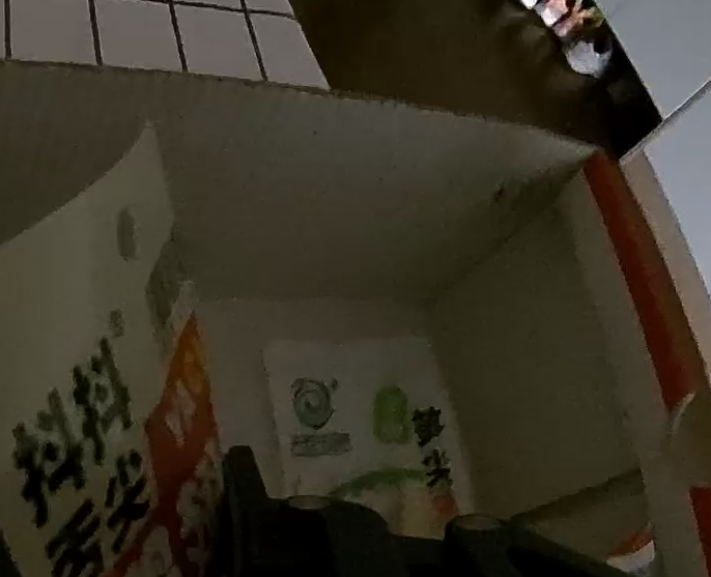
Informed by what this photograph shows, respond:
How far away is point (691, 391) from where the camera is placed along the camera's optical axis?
0.219m

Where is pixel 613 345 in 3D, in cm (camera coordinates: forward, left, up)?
(24.0, -8.3, -1.8)

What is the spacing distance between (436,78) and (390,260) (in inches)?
60.10

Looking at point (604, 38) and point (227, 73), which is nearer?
point (227, 73)

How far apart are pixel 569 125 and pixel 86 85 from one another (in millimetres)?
1887

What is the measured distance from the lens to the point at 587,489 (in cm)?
24.6

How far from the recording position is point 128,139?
18.1cm

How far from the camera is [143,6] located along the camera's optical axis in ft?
1.066

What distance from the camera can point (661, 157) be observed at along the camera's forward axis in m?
1.808

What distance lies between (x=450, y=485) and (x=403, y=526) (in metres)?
0.026

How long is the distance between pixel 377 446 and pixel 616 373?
0.292ft

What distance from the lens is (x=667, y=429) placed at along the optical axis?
0.220 m

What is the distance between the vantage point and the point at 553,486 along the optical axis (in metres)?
0.257

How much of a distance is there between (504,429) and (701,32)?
5.666ft

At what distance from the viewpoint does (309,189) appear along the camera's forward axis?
8.84 inches

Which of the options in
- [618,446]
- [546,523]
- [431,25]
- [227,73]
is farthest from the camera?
[431,25]

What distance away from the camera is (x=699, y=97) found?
1.695 m

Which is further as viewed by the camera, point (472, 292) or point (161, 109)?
point (472, 292)

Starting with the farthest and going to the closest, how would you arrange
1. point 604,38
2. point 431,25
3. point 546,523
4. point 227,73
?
point 604,38, point 431,25, point 227,73, point 546,523

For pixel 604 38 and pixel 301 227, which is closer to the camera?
pixel 301 227

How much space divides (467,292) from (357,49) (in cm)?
142.7

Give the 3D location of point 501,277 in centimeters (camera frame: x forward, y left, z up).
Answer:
(28.2, -5.4, 0.4)

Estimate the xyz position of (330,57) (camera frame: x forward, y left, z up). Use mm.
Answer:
(1569, 42, 478)
